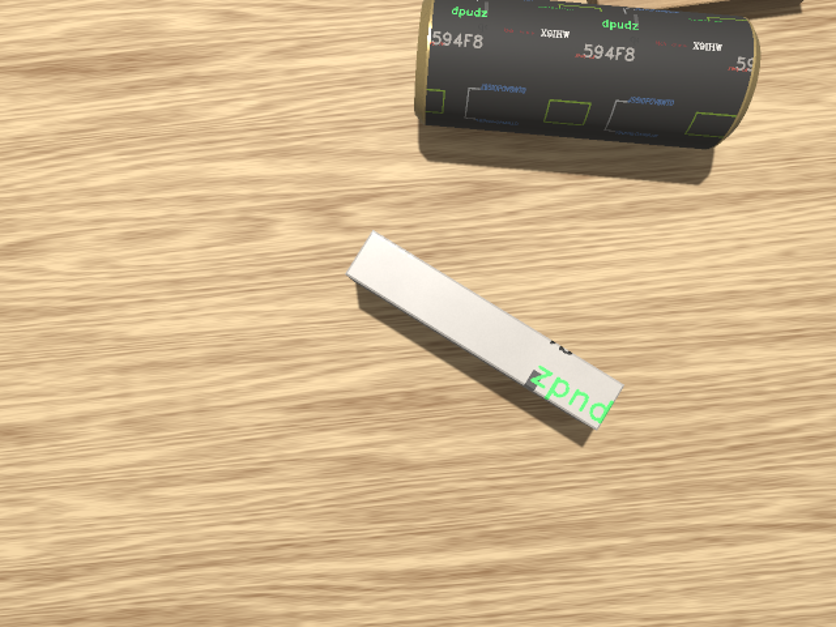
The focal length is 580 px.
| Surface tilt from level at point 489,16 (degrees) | 16 |
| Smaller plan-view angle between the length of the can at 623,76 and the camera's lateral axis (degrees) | 5 |
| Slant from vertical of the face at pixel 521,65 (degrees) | 66 |
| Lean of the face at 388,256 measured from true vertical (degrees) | 90 |
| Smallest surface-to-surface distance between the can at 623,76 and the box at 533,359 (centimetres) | 5.3 |
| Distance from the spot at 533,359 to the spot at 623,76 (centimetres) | 11.6 |
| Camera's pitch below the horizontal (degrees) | 87 |
